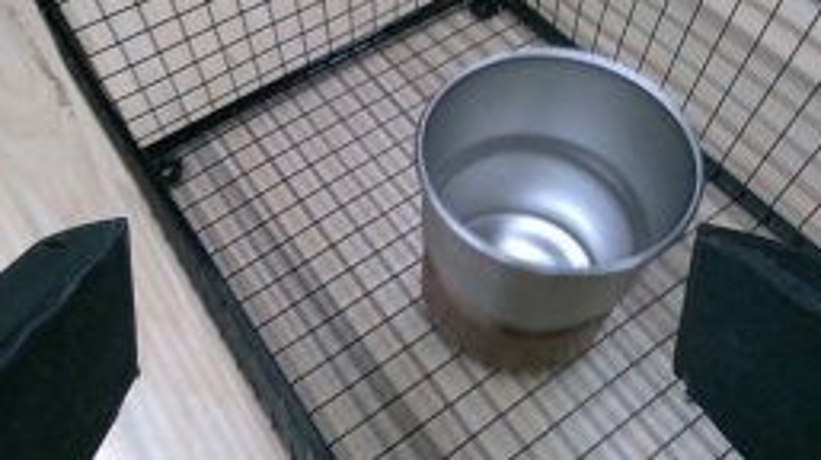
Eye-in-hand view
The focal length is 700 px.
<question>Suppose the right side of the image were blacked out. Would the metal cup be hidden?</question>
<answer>Yes</answer>
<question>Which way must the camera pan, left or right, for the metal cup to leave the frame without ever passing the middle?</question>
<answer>Left</answer>
